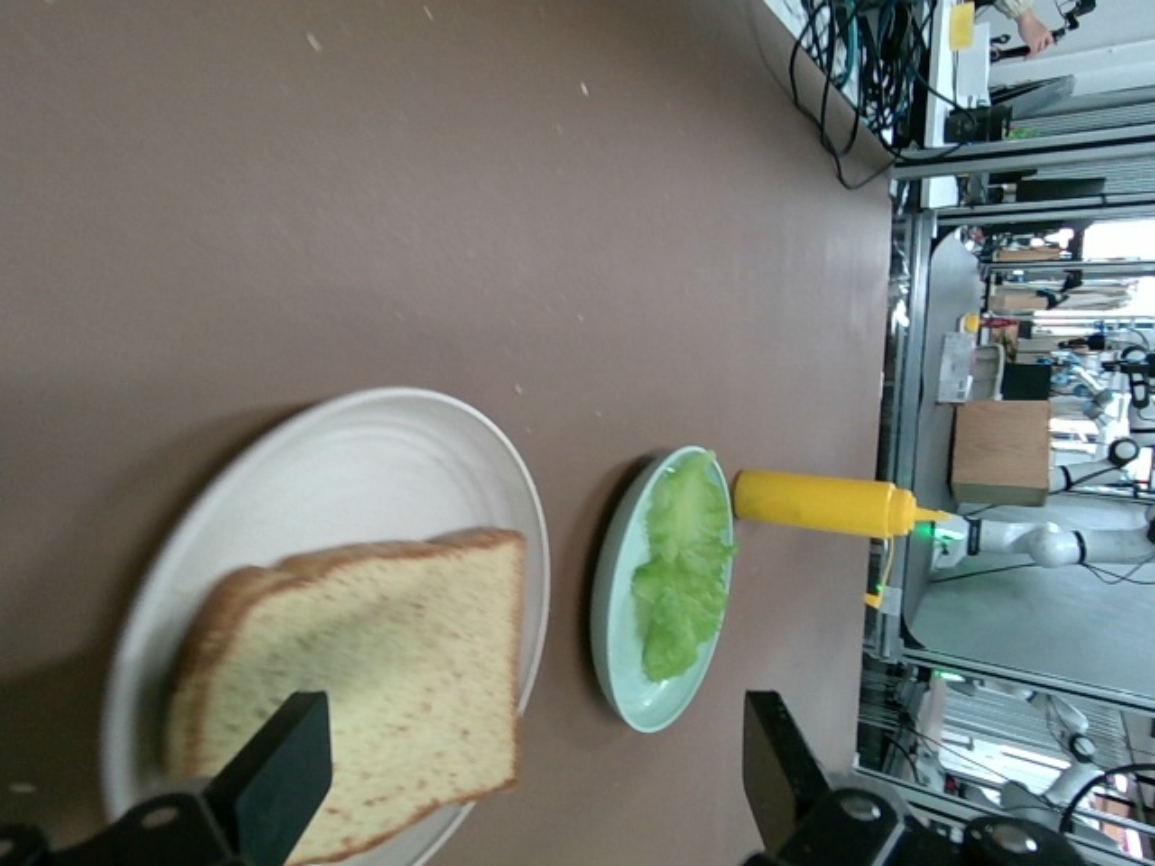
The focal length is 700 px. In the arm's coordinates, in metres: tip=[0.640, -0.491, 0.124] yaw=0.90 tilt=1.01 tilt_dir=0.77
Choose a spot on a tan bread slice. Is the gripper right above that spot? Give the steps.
Tan bread slice: at (406, 626)
Going straight down, the gripper lands at: (254, 603)
Offset right in the image ≈ 0.054 m
Offset up in the image ≈ -0.029 m
Image right, in the arm's axes = (cos(yaw), sin(yaw)) = (cos(0.90), sin(0.90)) = (0.622, 0.783)
Image up, in the arm's axes = (-sin(yaw), cos(yaw)) = (-0.783, 0.622)
Move = offset right * image right + offset up * image up = 0.054 * (0.622, 0.783) + (-0.029) * (-0.783, 0.622) = (0.056, 0.024) m
Target = tip + move = (0.640, -0.491) + (0.056, 0.024) = (0.696, -0.467) m
Distance to move = sqrt(0.056^2 + 0.024^2) = 0.061 m
Lined up (within 0.02 m)? 0.061 >= 0.02, so no
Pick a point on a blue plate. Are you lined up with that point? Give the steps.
Blue plate: at (646, 704)
Going straight down, the gripper lands at: (254, 603)
Offset right in the image ≈ 0.285 m
Offset up in the image ≈ -0.190 m
Image right, in the arm's axes = (cos(yaw), sin(yaw)) = (cos(0.90), sin(0.90)) = (0.622, 0.783)
Image up, in the arm's axes = (-sin(yaw), cos(yaw)) = (-0.783, 0.622)
Move = offset right * image right + offset up * image up = 0.285 * (0.622, 0.783) + (-0.190) * (-0.783, 0.622) = (0.326, 0.105) m
Target = tip + move = (0.640, -0.491) + (0.326, 0.105) = (0.966, -0.386) m
Distance to move = sqrt(0.326^2 + 0.105^2) = 0.342 m
Lined up (within 0.02 m)? 0.342 >= 0.02, so no
